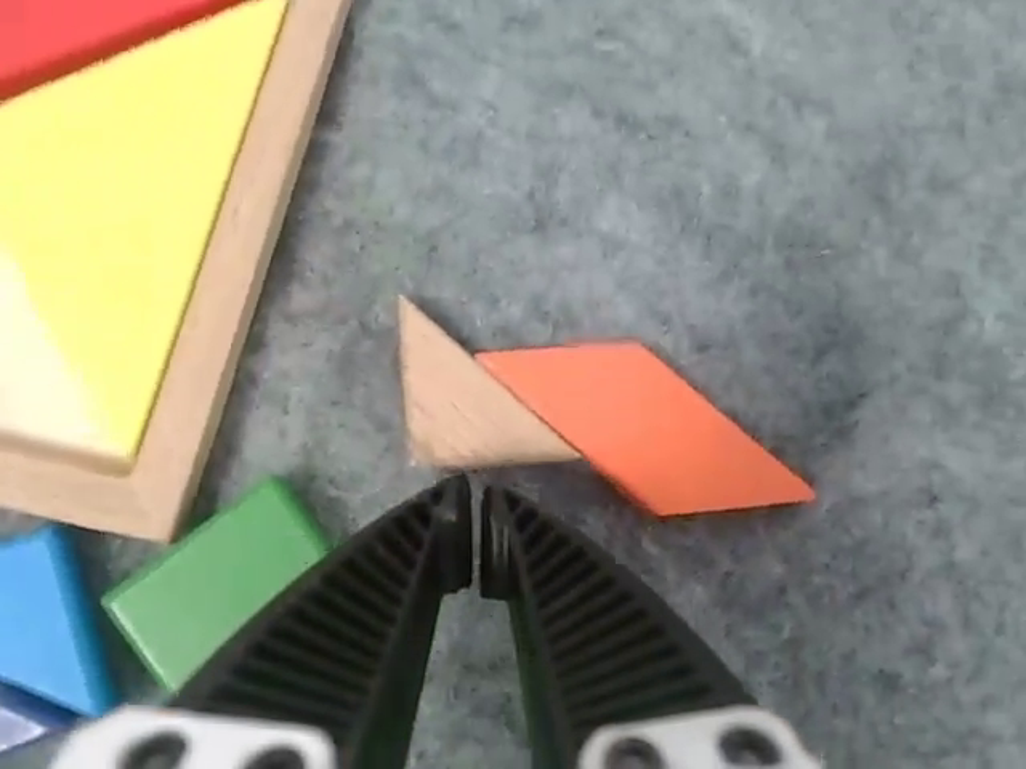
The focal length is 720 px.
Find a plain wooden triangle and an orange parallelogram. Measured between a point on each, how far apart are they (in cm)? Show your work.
Plain wooden triangle: at (448, 410), depth ≈ 13.9 cm
Orange parallelogram: at (642, 426), depth ≈ 14.5 cm
Offset in the image plane ≈ 3.8 cm
Depth offset = 14.5 − 13.9 = 0.6 cm
Total distance = √(offset in the image plane² + depth offset²) = √(3.8² + 0.6²) = 3.8 cm
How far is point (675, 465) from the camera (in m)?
0.145
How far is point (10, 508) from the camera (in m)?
0.130
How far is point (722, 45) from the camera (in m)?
0.170
